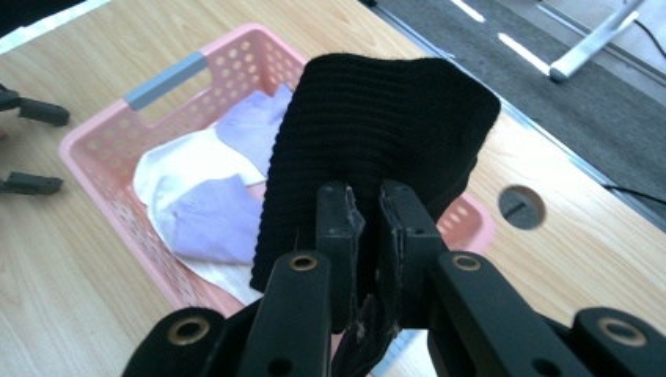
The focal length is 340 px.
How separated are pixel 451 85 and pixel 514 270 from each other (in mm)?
272

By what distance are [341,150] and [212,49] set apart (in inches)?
10.45

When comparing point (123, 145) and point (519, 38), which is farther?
point (519, 38)

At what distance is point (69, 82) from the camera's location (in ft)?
1.291

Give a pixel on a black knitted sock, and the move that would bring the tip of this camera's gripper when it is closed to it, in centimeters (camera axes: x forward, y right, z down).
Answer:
[377, 148], offset (-0.2, 0.6, -1.9)

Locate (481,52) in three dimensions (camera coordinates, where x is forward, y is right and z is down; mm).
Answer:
(1210, 531, -483)

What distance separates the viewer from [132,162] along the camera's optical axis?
1.087 feet

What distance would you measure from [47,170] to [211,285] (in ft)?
0.713

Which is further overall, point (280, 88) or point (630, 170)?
point (630, 170)

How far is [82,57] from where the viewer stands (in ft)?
1.337

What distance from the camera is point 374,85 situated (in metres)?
0.112

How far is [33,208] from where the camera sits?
336 millimetres

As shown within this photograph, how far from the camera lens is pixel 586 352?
54 mm

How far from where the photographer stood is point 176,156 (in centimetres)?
35.3

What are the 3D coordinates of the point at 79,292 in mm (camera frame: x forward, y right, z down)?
(307, -229, 95)

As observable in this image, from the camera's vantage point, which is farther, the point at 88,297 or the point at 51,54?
the point at 51,54

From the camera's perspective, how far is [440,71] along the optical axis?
118 millimetres

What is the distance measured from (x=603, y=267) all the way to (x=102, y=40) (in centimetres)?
61.2
